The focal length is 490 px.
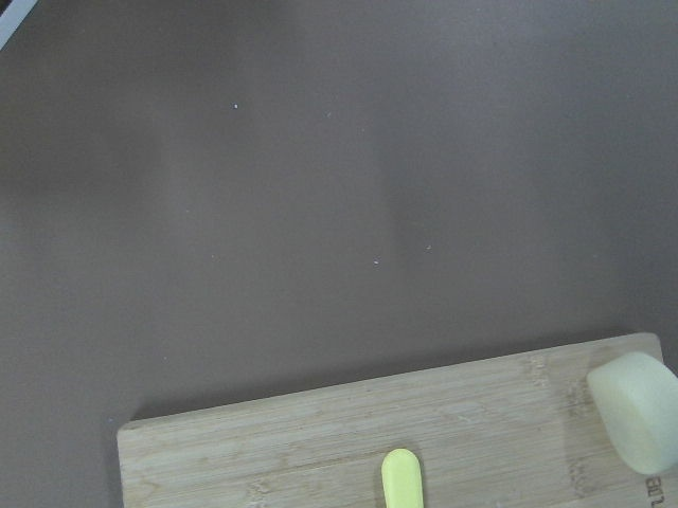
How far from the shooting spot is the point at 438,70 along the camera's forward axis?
1.103 feet

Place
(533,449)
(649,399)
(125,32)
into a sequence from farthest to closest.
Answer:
(125,32), (533,449), (649,399)

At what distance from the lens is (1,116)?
0.302 m

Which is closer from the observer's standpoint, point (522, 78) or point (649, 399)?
point (649, 399)

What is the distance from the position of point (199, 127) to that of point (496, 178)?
0.197m

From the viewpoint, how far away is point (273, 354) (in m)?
0.301

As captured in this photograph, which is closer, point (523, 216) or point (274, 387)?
point (274, 387)

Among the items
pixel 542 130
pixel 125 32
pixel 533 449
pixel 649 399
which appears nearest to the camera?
pixel 649 399

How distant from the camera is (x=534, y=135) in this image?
0.338 meters

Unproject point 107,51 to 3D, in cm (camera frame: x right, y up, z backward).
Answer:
(-14.8, 13.2, -31.4)

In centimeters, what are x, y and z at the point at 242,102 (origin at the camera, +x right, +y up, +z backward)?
(-6.3, 10.0, -31.9)

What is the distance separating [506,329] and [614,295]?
80 mm

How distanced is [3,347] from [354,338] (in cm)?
20.6

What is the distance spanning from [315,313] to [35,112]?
214 mm

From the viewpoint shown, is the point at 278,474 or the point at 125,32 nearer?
the point at 278,474

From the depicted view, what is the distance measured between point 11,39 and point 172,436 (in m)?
0.266

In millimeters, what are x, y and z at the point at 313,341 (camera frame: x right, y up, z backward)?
(-16, -52, -305)

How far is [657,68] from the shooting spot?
35.5 cm

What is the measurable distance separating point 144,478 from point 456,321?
204 millimetres

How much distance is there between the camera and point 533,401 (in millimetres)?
298

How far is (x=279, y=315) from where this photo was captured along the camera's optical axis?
0.305m

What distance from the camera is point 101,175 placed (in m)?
0.304

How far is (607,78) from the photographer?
349 mm
